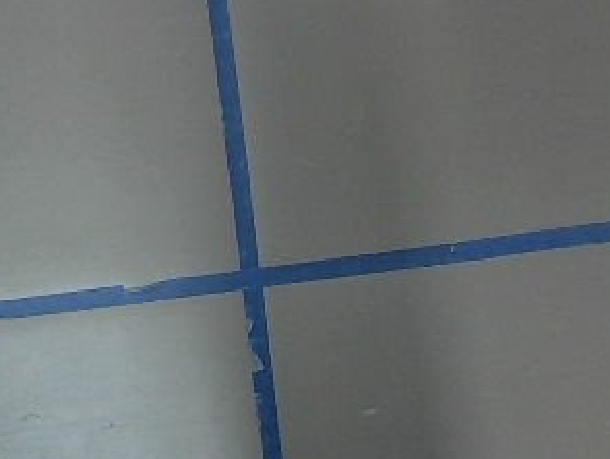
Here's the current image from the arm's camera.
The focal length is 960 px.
[INFO] the spot at (524, 294) camera distance: 50cm
[INFO] range to the spot at (143, 352): 48cm
[INFO] depth to the spot at (21, 156): 47cm
[INFO] the spot at (11, 276) camera range: 47cm
[INFO] line length the spot at (11, 276) to the spot at (559, 83): 29cm
[INFO] distance from camera to the spot at (559, 298): 50cm
